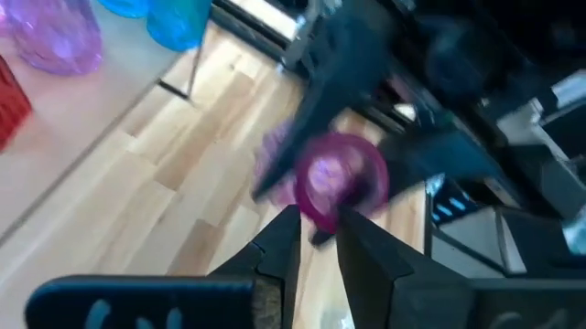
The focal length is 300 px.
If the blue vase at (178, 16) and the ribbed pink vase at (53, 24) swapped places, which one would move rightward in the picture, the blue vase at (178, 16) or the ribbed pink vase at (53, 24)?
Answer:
the ribbed pink vase
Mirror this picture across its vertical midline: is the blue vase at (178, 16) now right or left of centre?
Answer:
right
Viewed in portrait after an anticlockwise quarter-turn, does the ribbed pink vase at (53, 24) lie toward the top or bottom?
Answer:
bottom
